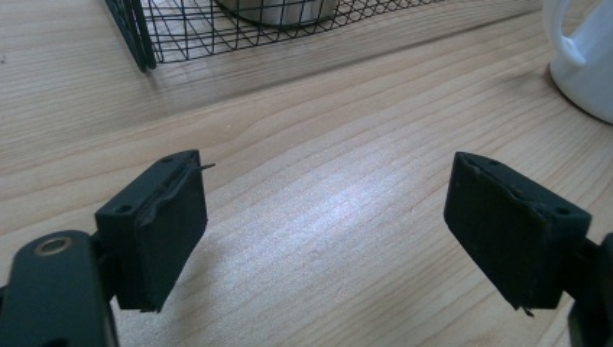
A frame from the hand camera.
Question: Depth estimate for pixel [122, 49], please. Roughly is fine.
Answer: 17 centimetres.

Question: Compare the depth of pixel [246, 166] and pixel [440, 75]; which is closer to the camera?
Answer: Pixel [246, 166].

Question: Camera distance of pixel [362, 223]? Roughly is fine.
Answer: 13 centimetres.

